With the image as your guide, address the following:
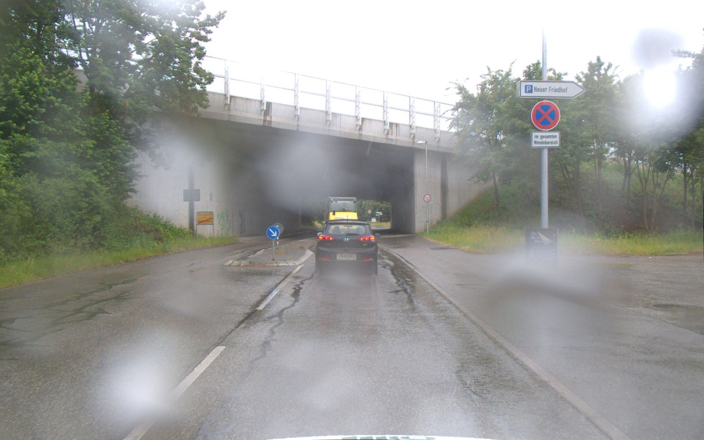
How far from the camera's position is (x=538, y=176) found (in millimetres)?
32156

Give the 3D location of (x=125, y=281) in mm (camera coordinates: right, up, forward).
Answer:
(-5565, -1478, 14215)

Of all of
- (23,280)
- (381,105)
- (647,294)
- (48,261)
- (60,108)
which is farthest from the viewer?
(381,105)

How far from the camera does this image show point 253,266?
18704 millimetres

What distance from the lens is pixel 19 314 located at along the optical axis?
912cm

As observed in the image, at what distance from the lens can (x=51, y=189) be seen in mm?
16834

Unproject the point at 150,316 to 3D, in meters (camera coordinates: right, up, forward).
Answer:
(-3.26, -1.50, 9.33)

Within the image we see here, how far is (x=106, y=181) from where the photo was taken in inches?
832

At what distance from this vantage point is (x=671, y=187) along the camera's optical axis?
191 feet

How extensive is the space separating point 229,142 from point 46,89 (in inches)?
932

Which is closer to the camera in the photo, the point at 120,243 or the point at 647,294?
the point at 647,294

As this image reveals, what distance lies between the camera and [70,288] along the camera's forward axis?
1277 cm

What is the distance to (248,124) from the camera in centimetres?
3899

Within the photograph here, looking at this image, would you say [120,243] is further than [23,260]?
Yes

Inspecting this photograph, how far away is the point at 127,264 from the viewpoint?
791 inches

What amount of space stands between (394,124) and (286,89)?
9.25m

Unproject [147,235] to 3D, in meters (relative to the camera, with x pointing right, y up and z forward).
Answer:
(-10.76, -0.96, 30.36)

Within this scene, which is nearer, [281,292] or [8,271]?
[8,271]

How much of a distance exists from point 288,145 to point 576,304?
36.1 m

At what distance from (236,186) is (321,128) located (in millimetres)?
8900

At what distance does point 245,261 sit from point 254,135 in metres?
24.0

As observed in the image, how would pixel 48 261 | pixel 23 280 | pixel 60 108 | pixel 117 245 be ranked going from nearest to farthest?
1. pixel 23 280
2. pixel 48 261
3. pixel 60 108
4. pixel 117 245

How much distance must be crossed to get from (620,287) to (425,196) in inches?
1142
